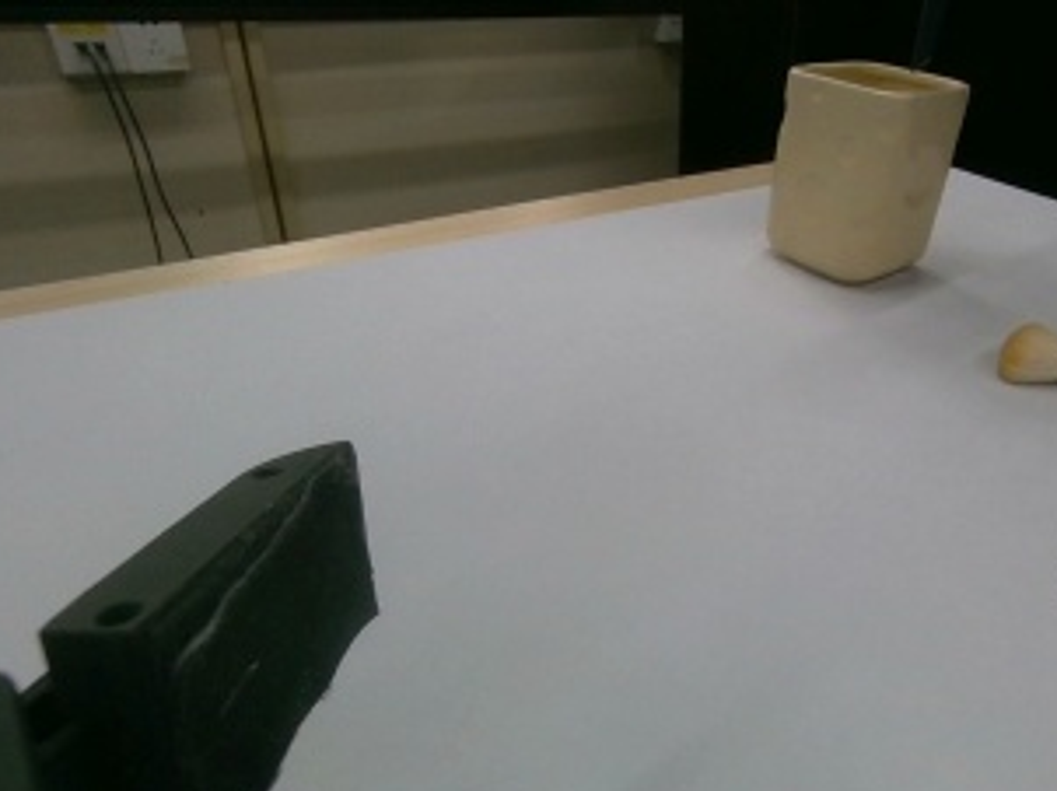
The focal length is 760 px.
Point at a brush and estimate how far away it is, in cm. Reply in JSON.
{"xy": [1044, 358], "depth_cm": 35.7}
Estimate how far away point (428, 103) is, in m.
1.51
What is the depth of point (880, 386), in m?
0.35
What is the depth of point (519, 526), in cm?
26.0
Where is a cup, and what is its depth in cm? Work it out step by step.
Position in the image: (873, 113)
Endpoints: (779, 155), (940, 189)
Size in the image = √((940 - 779)² + (189 - 155)²) = 165 px
Real size ≈ 9.3 cm
Distance = focal length × real size / size in the image = 760 × 9.3 / 165 = 42.8 cm
